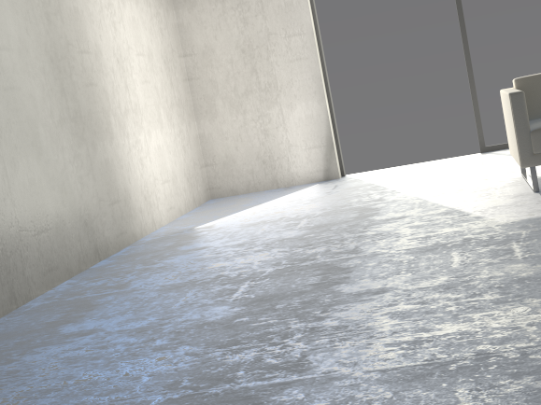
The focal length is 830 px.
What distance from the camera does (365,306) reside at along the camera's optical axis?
3.01m

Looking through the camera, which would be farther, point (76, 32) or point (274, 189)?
point (274, 189)

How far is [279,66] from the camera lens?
7250mm

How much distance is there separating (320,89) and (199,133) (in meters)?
1.17

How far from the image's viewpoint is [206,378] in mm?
2579

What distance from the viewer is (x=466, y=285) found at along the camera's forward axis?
3.02 metres

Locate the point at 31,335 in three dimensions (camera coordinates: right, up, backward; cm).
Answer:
(-100, -56, -362)

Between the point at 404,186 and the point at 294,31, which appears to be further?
the point at 294,31

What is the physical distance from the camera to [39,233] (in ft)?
15.0

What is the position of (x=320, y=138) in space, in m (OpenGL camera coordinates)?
(0.44, 0.56, -7.28)

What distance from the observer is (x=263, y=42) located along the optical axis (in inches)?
285

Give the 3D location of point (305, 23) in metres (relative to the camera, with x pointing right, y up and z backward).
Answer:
(0.30, 1.56, -7.14)

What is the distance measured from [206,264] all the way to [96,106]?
1.63 m

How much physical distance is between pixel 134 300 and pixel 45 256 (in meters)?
0.91

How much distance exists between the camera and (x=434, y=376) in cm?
220

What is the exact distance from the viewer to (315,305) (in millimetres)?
3166

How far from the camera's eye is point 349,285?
338 centimetres

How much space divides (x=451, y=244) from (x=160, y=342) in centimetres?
143

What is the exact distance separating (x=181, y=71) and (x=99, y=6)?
1.60 meters

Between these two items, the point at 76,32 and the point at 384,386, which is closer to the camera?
the point at 384,386

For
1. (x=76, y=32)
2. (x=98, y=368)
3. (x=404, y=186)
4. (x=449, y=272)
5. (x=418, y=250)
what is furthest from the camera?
(x=404, y=186)

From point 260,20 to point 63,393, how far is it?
16.5 ft

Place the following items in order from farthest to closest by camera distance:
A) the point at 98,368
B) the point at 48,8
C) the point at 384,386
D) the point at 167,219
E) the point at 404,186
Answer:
the point at 167,219 > the point at 404,186 > the point at 48,8 > the point at 98,368 > the point at 384,386
